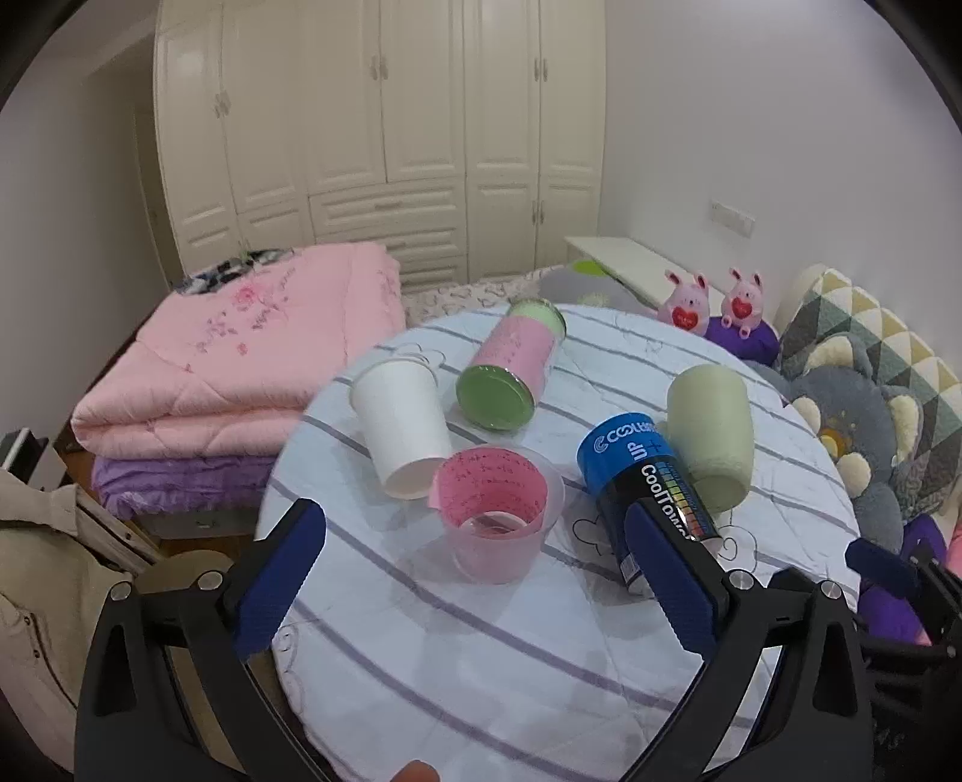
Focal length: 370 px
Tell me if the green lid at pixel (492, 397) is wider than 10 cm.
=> no
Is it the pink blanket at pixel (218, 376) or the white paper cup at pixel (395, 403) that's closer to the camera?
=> the white paper cup
